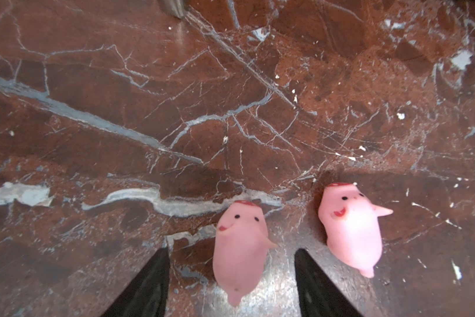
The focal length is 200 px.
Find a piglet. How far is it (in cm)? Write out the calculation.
Location: (242, 246)
Opposite edges: (215, 241), (264, 265)
Apparent size = √((264 − 215)² + (265 − 241)²) = 55 px
Real size ≈ 3.0 cm
Depth = focal length × real size ÷ apparent size = 200 × 3.0 ÷ 55 = 10.9 cm
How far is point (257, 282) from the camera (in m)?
0.11
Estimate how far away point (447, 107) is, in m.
0.16
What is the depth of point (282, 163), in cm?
13.9
